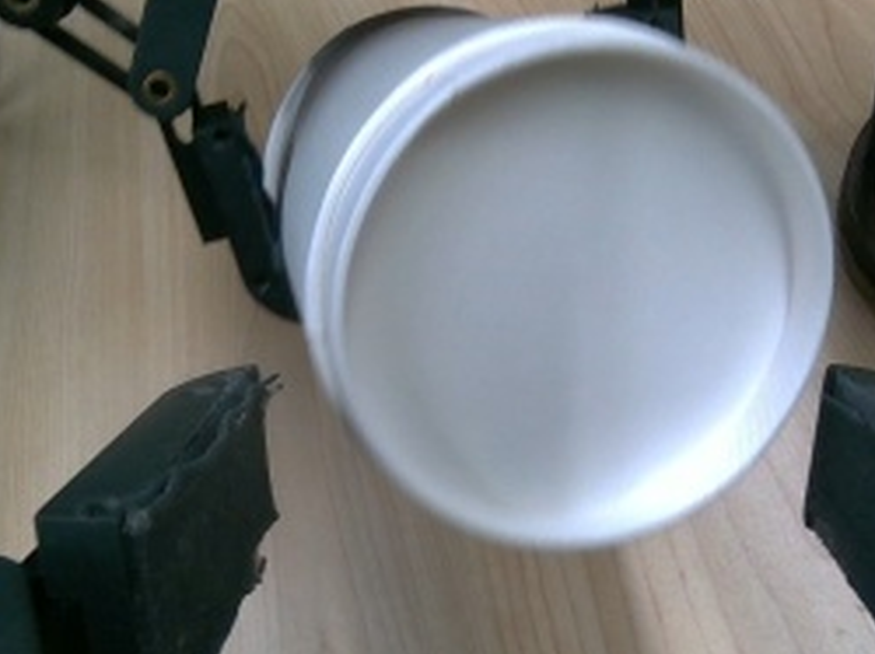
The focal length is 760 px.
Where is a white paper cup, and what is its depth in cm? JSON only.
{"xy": [558, 250], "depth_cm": 10.2}
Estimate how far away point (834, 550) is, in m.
0.092
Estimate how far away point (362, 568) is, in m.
0.207
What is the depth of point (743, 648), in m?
0.178
